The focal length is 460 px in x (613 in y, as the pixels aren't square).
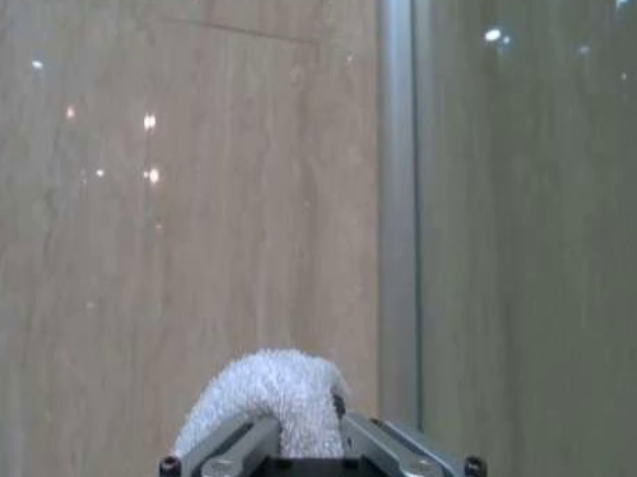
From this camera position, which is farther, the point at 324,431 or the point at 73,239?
the point at 73,239

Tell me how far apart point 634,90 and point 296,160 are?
0.510 meters

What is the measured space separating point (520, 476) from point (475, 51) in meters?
0.396

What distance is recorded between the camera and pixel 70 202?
451 mm

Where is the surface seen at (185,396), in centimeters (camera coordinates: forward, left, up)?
(45.2, 13.7, -12.2)

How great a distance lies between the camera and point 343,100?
553 mm

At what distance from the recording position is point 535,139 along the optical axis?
60.9 centimetres

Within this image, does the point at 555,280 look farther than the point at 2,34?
Yes

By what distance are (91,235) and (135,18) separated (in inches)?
7.53

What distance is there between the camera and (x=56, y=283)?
43.6cm

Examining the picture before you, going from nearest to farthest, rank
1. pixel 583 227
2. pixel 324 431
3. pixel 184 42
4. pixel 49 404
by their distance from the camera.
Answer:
pixel 324 431 < pixel 49 404 < pixel 184 42 < pixel 583 227

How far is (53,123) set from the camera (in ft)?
1.505

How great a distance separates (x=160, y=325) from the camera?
0.456 m

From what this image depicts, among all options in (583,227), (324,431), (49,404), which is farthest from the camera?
(583,227)

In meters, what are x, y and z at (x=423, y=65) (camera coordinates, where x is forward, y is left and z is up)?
(0.569, -0.127, 0.159)

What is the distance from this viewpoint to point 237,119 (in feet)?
1.682

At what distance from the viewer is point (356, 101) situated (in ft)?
1.829

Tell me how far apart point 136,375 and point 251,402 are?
32.4 cm

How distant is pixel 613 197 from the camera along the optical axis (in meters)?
0.640

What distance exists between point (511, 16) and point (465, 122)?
0.144 metres

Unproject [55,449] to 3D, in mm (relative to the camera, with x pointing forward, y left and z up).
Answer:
(412, 255, -154)

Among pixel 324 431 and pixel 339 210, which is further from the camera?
pixel 339 210

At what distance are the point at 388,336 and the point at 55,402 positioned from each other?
0.349 m
